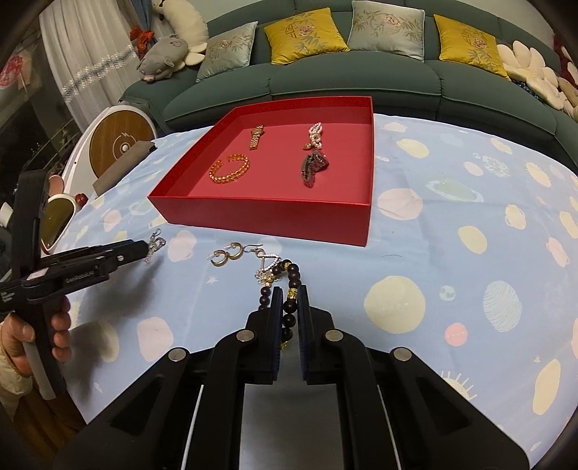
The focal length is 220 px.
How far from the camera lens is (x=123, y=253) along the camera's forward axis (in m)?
0.17

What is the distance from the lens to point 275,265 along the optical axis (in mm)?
183

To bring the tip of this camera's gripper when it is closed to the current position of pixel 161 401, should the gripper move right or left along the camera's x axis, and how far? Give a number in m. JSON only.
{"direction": "left", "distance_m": 0.036}

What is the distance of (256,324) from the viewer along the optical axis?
0.09 m

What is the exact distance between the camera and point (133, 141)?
0.93m

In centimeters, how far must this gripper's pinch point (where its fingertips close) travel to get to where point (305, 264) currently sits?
5.8

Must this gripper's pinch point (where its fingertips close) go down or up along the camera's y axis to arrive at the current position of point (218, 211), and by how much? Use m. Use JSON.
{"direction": "up", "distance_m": 0.058}

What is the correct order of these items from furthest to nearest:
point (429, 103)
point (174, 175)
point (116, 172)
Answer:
point (429, 103)
point (116, 172)
point (174, 175)

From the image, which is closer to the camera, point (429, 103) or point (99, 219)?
point (99, 219)

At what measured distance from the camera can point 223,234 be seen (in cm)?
22.6

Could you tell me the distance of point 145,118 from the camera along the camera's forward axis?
0.97 meters

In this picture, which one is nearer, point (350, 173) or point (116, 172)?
point (350, 173)

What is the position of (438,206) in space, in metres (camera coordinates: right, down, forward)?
(0.150, -0.029, 0.187)

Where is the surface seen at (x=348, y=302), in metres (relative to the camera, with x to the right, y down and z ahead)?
(0.044, 0.050, 0.156)

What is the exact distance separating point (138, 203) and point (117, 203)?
80mm

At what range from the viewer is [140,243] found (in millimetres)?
189

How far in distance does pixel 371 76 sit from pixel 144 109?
1232mm

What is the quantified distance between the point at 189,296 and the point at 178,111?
3.909ft

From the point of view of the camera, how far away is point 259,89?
80.7cm

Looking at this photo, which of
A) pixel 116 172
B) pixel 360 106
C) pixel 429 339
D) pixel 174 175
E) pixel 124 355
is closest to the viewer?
pixel 429 339

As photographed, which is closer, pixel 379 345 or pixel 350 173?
pixel 379 345

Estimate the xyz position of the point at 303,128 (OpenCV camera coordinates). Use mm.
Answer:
(24, -174, 334)

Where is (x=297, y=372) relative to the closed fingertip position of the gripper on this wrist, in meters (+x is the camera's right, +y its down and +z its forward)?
(0.004, 0.058, 0.002)

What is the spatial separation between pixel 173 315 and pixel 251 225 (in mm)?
115

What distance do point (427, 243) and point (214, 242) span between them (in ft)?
0.67

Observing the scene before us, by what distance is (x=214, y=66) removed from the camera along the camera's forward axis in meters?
1.03

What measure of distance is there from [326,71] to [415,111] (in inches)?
15.29
